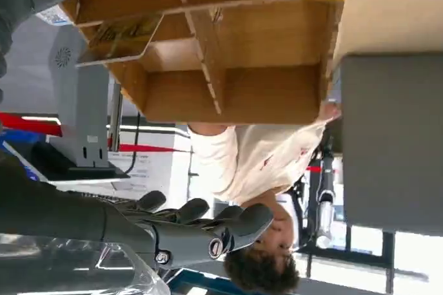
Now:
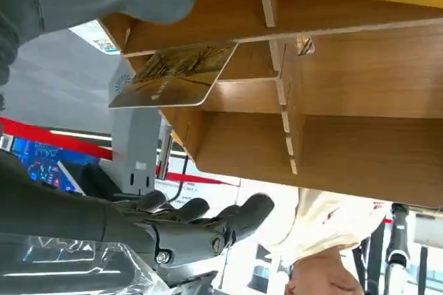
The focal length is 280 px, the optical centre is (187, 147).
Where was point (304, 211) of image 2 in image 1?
[244, 161]
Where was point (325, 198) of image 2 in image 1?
[261, 147]
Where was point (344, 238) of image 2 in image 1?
[278, 181]
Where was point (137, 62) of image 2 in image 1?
[88, 31]
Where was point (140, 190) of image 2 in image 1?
[94, 162]
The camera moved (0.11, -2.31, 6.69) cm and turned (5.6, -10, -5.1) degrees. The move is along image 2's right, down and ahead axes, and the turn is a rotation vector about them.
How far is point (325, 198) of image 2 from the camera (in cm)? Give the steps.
In image 1: (261, 147)
Lens distortion: small
Without the rotation = (261, 147) rotated by (-5.6, 10, 5.1) degrees = (315, 185)
Disparity in y = 185 − 198 = -13 px
Pixels from centre = 185 − 147 = 38 px
Depth = (focal length × move down − pixels from centre × move ahead) ÷ disparity = (280 × (-2.31) − 38 × 6.69) ÷ (-13) = (-646.8 − 254.22) ÷ (-13) = -901.02 ÷ (-13) = 69.3 cm
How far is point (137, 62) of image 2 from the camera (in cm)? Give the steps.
In image 1: (88, 31)
Lens distortion: small
Without the rotation = (88, 31) rotated by (-5.6, 10, 5.1) degrees = (151, 60)
Disparity in x = 151 − 137 = 14 px
Pixels from centre = 151 − 187 = -36 px
Depth = (focal length × move right − pixels from centre × move ahead) ÷ disparity = (280 × 0.11 − (-36) × 6.69) ÷ 14 = (30.8 − (-240.84)) ÷ 14 = 271.64 ÷ 14 = 19.4 cm
